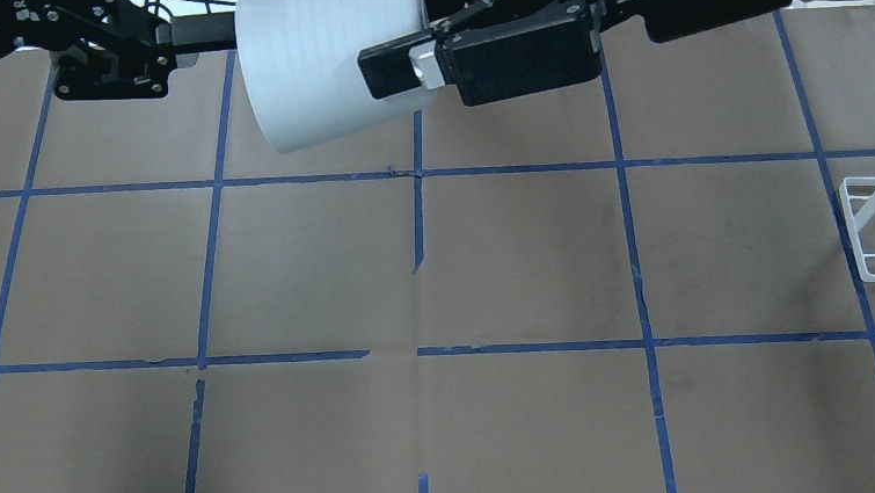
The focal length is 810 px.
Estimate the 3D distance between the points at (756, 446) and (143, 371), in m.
0.655
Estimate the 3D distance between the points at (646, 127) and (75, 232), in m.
0.705
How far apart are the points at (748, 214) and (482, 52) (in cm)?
71.9
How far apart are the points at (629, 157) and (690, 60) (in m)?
0.174
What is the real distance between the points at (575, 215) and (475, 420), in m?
0.281
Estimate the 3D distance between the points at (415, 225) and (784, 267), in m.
0.417
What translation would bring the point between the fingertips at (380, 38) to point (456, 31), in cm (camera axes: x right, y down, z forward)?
3.3, 1.9, -5.3
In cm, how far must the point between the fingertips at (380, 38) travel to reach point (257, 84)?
6.7
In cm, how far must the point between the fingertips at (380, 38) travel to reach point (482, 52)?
9.0
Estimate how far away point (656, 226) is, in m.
0.936
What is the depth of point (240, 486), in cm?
83.2
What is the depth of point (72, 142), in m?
1.036
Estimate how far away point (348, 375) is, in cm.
87.3
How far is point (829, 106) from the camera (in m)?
0.989
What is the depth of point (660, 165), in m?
0.967
